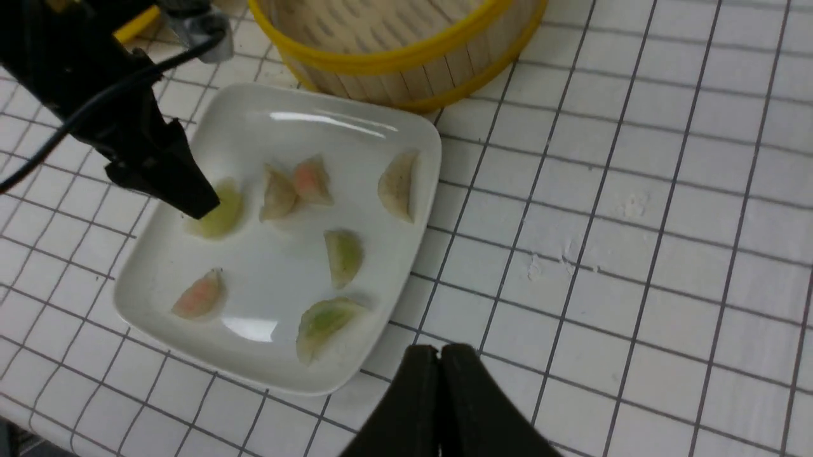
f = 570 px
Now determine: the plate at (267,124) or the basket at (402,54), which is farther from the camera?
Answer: The plate, it's more distant.
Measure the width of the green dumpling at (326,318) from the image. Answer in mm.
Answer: It's about 27 millimeters across.
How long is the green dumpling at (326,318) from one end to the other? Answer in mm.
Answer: Somewhere around 51 millimeters.
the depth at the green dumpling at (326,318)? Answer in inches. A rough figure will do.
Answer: It's 17 inches away.
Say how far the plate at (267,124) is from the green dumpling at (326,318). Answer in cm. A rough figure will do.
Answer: Just about 20 centimeters.
